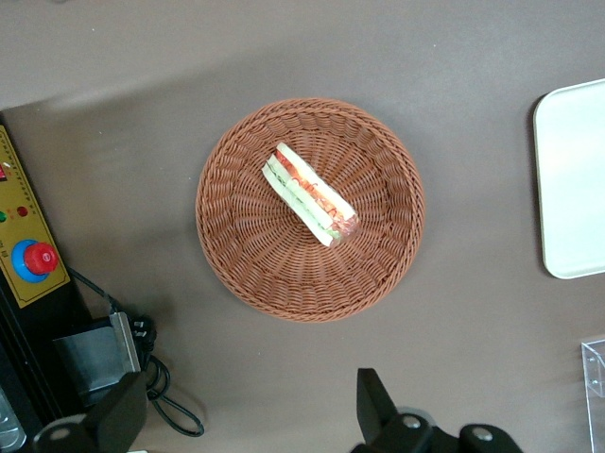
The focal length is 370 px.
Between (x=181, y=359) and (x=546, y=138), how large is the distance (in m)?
0.627

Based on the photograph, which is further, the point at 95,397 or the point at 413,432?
the point at 95,397

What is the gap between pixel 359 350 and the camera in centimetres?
57.6

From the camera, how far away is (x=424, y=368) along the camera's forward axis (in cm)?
58.1

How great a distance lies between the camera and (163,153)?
20.17 inches

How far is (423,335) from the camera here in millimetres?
567

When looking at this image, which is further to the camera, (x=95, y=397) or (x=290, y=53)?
(x=95, y=397)

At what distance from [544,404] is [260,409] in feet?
1.518

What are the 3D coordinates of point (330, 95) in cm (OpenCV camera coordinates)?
(3.4, -18.1, 48.9)

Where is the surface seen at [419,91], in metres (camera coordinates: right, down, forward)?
(0.152, -0.187, 0.485)

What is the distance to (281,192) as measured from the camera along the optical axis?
447mm

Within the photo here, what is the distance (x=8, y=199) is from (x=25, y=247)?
0.065 m

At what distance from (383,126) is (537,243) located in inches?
11.63

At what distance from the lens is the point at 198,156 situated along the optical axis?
0.512m

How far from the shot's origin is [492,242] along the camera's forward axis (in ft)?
1.738

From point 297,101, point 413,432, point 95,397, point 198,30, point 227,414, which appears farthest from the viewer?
point 227,414

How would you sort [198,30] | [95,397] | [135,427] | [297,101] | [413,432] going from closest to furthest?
[413,432] → [135,427] → [297,101] → [198,30] → [95,397]

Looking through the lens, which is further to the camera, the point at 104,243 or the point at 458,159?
the point at 104,243

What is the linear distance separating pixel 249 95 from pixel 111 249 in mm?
306

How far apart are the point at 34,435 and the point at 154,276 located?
237mm

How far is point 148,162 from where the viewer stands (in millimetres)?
516

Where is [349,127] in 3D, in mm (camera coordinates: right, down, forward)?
(55, -130, 461)

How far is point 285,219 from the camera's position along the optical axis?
513mm
